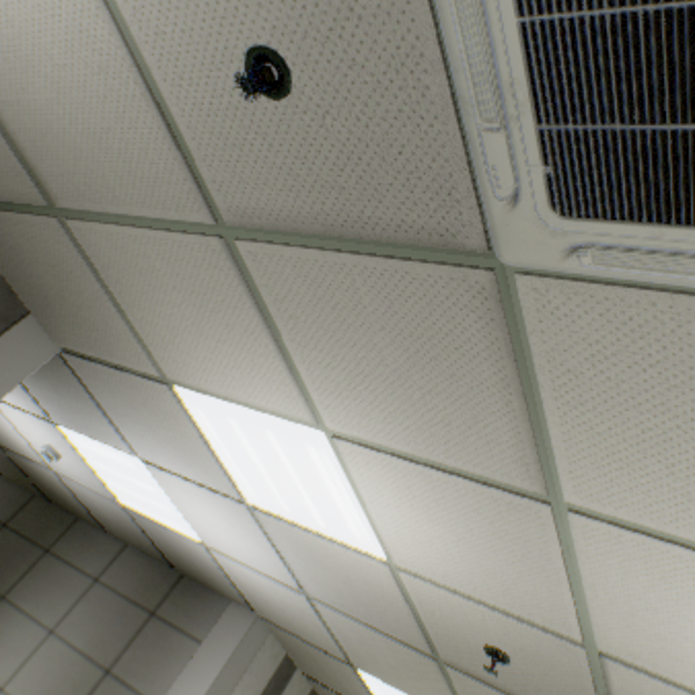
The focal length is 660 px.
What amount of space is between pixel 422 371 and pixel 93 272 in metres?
1.67

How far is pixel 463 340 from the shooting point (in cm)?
189

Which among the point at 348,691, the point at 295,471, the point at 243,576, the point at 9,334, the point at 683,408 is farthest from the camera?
the point at 348,691

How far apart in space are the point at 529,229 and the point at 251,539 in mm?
3544

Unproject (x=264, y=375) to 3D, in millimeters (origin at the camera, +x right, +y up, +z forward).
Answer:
(-321, -89, 2768)

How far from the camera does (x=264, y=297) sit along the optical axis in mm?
2342

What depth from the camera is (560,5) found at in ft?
3.31

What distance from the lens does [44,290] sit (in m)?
3.49

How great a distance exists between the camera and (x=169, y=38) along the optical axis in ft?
5.55

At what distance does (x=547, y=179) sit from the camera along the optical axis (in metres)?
1.27

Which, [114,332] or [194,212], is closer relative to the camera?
[194,212]

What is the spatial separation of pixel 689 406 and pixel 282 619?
14.9 feet

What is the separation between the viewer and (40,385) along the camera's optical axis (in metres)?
4.75

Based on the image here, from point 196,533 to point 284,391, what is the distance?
9.27ft

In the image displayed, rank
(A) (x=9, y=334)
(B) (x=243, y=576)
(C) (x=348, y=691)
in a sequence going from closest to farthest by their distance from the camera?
(A) (x=9, y=334) → (B) (x=243, y=576) → (C) (x=348, y=691)

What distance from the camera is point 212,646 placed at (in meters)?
5.80

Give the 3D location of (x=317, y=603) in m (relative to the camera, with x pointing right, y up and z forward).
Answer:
(-0.16, -1.62, 4.66)

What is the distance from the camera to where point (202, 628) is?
5981mm

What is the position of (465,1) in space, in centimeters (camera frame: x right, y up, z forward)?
(22, 63, 110)

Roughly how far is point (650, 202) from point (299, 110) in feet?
2.91

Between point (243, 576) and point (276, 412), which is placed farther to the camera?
point (243, 576)

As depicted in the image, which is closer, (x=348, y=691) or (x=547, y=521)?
(x=547, y=521)

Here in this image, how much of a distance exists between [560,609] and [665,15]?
2419 millimetres
